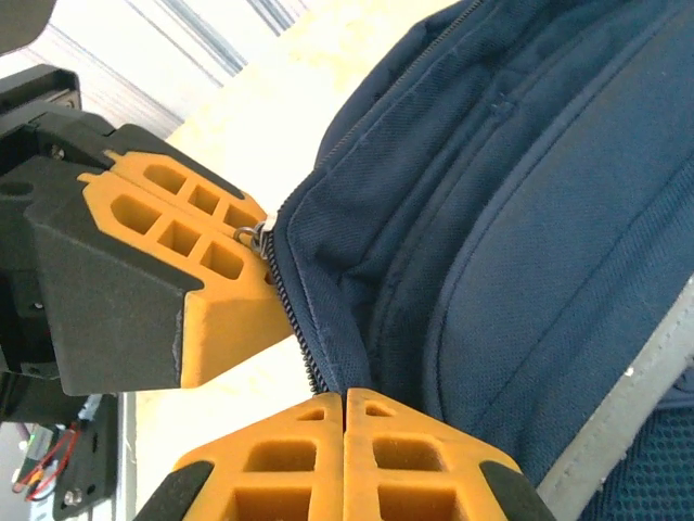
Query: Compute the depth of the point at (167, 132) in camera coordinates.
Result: 555 millimeters
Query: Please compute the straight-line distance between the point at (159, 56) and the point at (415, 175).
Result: 449 millimeters
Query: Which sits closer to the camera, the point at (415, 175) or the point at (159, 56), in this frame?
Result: the point at (415, 175)
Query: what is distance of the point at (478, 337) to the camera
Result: 114 millimeters
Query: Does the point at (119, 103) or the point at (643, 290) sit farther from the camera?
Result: the point at (119, 103)
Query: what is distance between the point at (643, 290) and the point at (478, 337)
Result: 45 millimeters
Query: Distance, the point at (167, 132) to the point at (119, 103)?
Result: 66 millimeters
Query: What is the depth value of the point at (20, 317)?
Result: 108 millimeters
